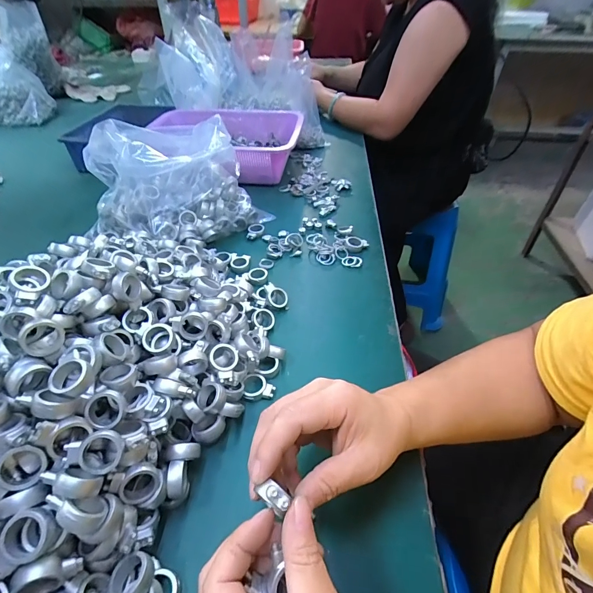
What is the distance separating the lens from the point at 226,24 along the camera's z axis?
1.582 m

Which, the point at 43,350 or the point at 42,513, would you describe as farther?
the point at 43,350

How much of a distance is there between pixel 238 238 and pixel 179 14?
42.81 inches

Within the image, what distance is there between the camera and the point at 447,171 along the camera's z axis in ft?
3.100

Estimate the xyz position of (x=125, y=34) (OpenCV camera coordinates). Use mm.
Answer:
(-949, -1451, 1925)

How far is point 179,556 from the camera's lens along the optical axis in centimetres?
24.5

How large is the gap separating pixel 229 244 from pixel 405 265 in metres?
1.081

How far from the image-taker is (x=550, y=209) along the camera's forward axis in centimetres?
150.0

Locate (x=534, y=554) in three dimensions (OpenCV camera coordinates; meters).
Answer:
(0.157, 0.170, 0.229)

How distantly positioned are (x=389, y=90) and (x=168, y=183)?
0.519 m

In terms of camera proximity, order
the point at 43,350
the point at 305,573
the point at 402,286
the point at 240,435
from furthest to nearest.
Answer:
1. the point at 402,286
2. the point at 240,435
3. the point at 43,350
4. the point at 305,573

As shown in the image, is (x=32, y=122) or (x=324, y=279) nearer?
(x=324, y=279)

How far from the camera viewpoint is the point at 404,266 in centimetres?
145.1

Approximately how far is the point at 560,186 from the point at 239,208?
1.619 m

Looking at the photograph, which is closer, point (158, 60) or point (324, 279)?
point (324, 279)

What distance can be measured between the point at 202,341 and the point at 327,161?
1.752ft

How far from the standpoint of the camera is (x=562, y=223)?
1337 millimetres

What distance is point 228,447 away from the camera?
302mm

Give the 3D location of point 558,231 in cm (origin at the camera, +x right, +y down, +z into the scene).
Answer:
(100.8, -25.1, 133.6)

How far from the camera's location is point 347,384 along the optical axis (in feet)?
0.766

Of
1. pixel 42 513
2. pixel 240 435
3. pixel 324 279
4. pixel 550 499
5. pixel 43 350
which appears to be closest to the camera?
pixel 42 513

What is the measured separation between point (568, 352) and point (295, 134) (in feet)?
1.678

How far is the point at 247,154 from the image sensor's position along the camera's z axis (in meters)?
0.586
